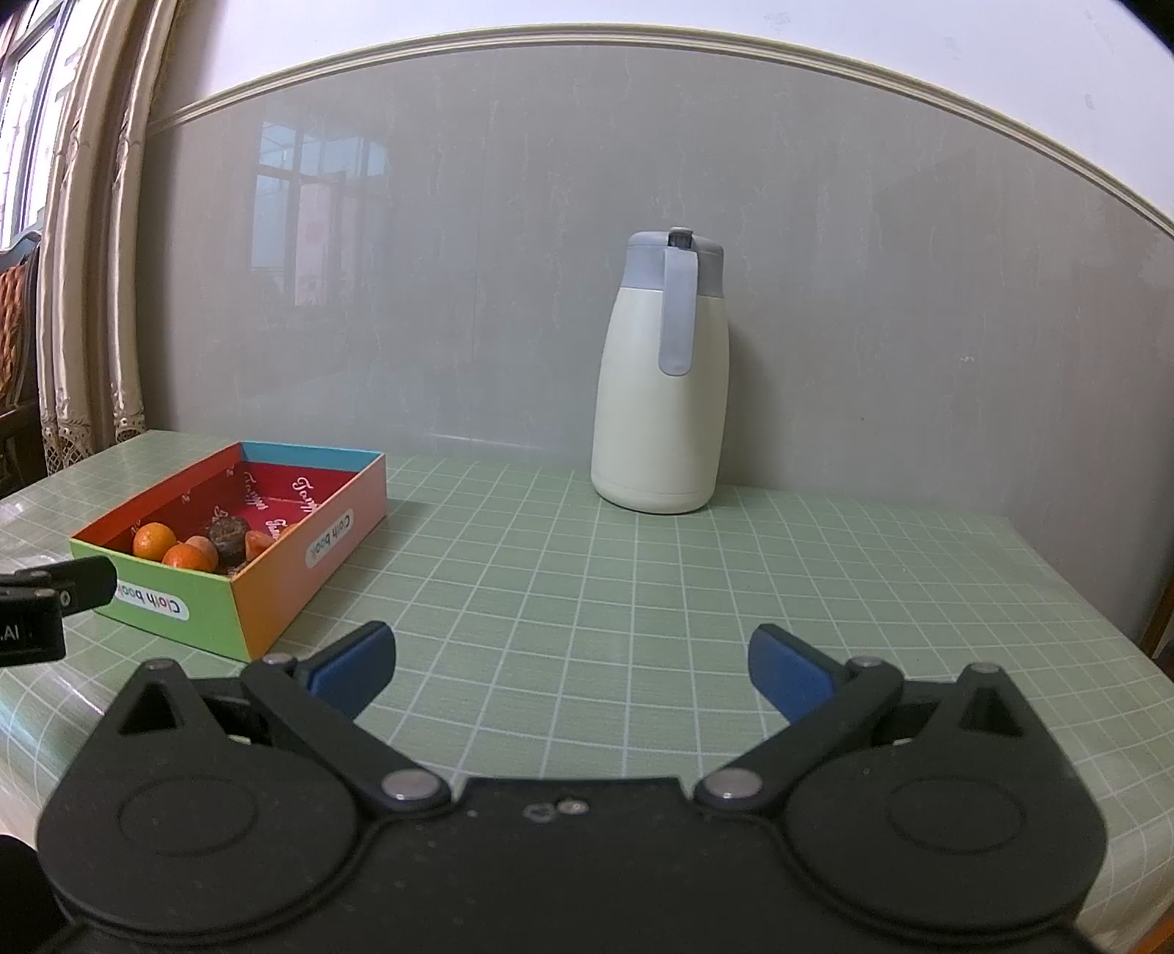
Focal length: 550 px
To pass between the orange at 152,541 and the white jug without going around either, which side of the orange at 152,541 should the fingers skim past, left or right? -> Right.
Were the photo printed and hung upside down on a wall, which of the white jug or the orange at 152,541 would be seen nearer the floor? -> The white jug.
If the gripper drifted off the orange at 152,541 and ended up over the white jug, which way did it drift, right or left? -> Right.
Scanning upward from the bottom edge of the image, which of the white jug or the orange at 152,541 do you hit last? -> The white jug.
